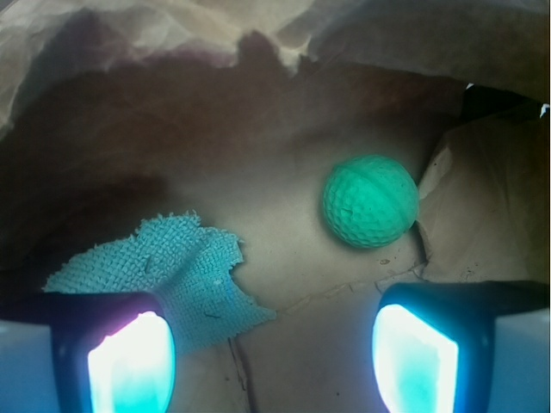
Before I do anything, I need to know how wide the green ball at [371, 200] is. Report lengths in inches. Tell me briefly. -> Edge to edge, the green ball at [371, 200] spans 1.5 in.
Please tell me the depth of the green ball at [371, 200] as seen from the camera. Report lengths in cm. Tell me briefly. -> From where the picture was taken, the green ball at [371, 200] is about 10.8 cm away.
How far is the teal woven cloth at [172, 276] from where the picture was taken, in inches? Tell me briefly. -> In camera coordinates, the teal woven cloth at [172, 276] has a depth of 4.6 in.
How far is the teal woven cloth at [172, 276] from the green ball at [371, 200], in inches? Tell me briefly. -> From the teal woven cloth at [172, 276] to the green ball at [371, 200] it is 3.4 in.
